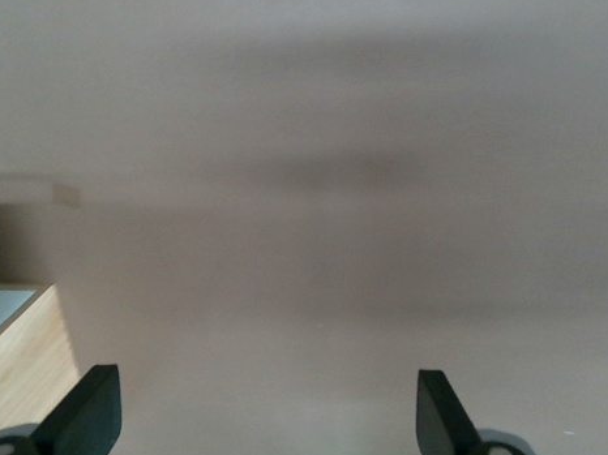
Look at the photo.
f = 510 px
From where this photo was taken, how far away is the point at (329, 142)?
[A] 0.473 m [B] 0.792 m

[A]

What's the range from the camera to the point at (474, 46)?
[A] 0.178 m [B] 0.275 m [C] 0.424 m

[C]

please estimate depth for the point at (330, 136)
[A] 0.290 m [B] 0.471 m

[B]

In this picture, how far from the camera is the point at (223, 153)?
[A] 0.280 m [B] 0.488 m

[B]

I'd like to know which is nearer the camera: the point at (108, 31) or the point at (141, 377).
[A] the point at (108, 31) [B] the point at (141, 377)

[A]

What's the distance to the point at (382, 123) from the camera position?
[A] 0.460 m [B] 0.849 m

[A]

